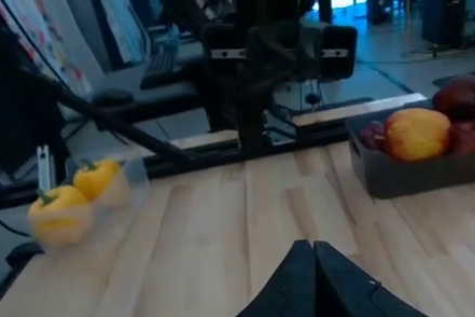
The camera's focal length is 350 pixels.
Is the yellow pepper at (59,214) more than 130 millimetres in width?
no
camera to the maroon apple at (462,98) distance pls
481 millimetres
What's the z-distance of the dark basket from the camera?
482 millimetres
